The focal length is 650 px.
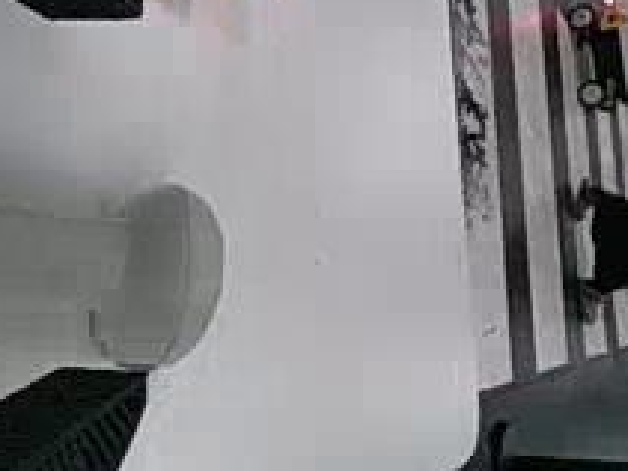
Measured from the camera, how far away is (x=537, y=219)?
3.23m

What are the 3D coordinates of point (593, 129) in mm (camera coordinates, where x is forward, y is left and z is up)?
(4513, -2056, 773)

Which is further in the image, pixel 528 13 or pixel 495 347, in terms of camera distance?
pixel 528 13

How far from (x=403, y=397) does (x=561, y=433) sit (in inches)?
121.47

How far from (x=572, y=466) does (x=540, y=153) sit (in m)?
1.66

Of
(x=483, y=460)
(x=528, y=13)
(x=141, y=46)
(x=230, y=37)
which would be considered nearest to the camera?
(x=141, y=46)

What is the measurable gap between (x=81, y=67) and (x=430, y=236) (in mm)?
324

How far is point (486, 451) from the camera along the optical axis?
7.656ft

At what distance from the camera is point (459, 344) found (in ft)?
1.84

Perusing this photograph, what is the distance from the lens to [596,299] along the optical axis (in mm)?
4071

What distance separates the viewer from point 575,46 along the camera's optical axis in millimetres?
4383

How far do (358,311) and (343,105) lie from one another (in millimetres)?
142

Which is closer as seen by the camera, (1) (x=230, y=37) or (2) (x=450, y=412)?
(1) (x=230, y=37)

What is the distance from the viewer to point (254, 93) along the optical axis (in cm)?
37.6

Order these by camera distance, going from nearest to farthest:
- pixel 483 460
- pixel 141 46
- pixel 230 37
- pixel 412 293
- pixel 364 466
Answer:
pixel 141 46 → pixel 230 37 → pixel 364 466 → pixel 412 293 → pixel 483 460

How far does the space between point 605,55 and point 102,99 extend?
4.63 meters

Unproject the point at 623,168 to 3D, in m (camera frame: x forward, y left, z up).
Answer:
(5.320, -2.686, 0.576)

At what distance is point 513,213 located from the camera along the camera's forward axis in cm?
292.7

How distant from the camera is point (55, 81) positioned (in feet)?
0.91

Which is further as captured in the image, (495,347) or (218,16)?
(495,347)

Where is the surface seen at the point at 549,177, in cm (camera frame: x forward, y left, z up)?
(347.2, -131.3, 32.2)

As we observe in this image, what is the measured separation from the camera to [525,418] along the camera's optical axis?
2.81m

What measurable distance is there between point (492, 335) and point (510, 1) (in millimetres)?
1772
